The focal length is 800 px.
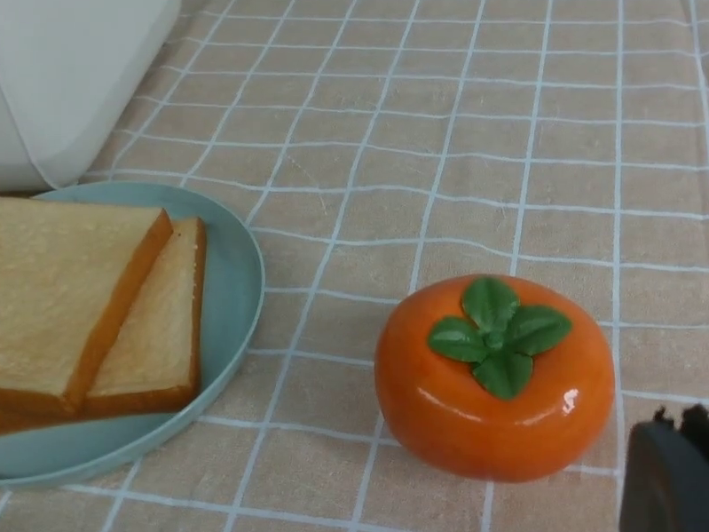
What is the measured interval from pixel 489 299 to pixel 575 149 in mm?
193

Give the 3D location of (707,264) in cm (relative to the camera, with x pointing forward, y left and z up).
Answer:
(38.8, -17.0, 0.1)

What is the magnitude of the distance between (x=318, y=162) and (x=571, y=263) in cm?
16.5

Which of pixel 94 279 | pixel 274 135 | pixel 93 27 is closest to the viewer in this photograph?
pixel 94 279

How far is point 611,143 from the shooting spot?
46.6 centimetres

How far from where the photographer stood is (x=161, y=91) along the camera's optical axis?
0.562 meters

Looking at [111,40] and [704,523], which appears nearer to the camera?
[704,523]

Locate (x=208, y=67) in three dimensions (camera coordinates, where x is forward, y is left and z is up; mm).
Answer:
(580, 104, 141)

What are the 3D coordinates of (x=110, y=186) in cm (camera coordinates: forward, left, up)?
(45.1, 13.6, 4.4)

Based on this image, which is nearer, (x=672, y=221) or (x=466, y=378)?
(x=466, y=378)

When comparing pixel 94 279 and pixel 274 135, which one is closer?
pixel 94 279

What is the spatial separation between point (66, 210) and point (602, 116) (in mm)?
310

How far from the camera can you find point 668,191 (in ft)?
1.410

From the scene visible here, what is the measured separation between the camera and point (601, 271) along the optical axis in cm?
39.2

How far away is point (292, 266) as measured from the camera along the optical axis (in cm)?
41.7

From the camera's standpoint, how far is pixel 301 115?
20.46 inches

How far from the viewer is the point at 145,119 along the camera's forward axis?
53.6cm

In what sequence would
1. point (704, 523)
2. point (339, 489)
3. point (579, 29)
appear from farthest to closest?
point (579, 29) → point (339, 489) → point (704, 523)

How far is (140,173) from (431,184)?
17.5 cm

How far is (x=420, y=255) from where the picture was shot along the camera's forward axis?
16.19 inches

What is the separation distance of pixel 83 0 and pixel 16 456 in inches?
9.94

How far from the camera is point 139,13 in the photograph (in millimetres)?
523

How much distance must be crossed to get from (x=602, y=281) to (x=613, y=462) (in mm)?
103
